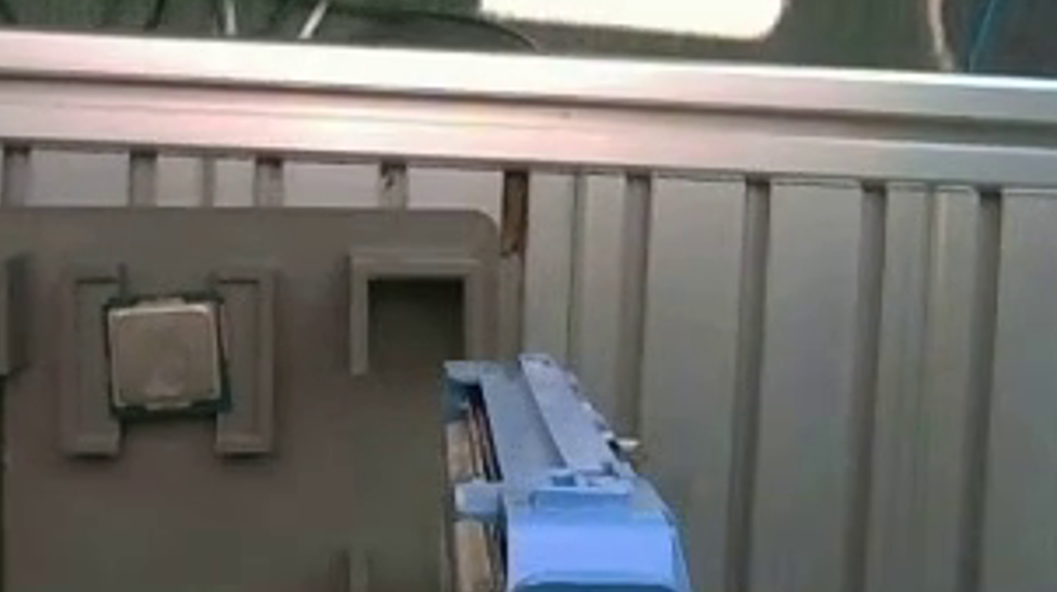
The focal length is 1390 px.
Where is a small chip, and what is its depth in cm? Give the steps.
Location: (166, 341)
Edges: (163, 300), (170, 415)
Span in pixels = sqrt((170 - 163)^2 + (415 - 300)^2) = 115 px
Physical span ≈ 3.6 cm
Depth = focal length * physical span / span in pixels = 1390 * 3.6 / 115 = 43.5 cm
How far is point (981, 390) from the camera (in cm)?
46.3
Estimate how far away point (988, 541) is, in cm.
46.3
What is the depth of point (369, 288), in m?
0.43
